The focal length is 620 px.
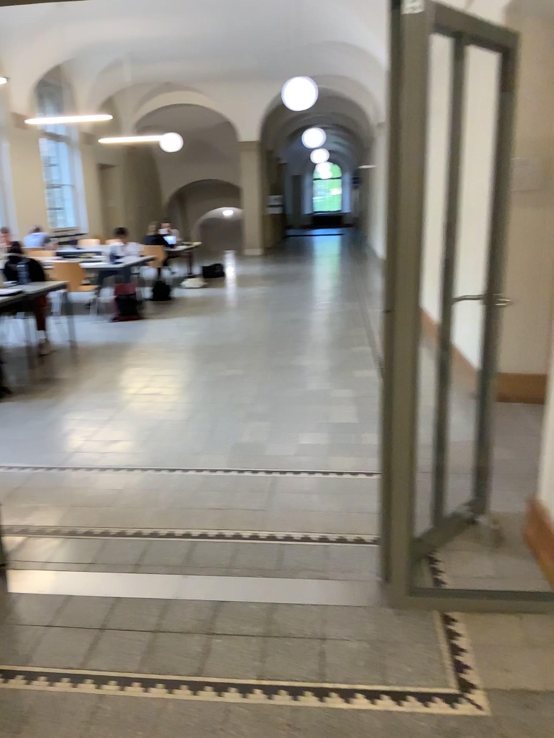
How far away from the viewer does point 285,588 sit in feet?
7.95

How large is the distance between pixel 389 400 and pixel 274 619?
907 millimetres

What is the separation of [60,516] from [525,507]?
214 cm

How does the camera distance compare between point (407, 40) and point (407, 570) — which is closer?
point (407, 40)

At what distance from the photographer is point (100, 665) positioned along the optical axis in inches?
80.0

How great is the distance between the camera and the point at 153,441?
3988 millimetres

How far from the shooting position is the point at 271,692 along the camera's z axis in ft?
6.29

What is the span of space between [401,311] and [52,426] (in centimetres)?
305

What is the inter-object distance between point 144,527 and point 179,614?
0.69 m

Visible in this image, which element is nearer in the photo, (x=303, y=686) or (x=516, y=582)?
(x=303, y=686)

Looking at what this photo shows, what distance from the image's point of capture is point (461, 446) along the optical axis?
2.67m

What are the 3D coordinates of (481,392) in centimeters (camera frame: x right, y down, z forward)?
(71, 11, 213)

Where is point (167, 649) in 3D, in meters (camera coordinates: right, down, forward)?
(-0.37, 0.99, 2.11)

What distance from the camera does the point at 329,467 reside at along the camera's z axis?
3523 mm

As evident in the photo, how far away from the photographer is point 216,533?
2.84m

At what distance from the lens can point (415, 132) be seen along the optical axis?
6.33 feet

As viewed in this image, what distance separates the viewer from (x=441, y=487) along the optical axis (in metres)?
2.42

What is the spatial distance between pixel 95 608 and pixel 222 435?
181 centimetres

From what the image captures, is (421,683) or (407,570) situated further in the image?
(407,570)

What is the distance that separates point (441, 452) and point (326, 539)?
739 mm

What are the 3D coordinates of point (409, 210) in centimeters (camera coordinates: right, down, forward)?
(43, -48, 198)
